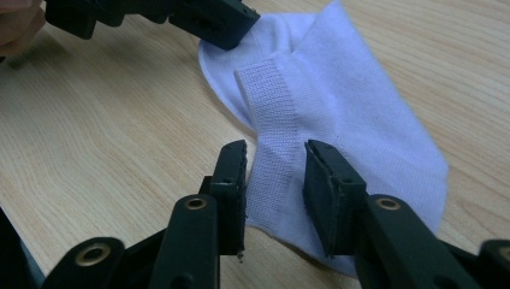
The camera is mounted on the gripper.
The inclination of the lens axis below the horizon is 65°.
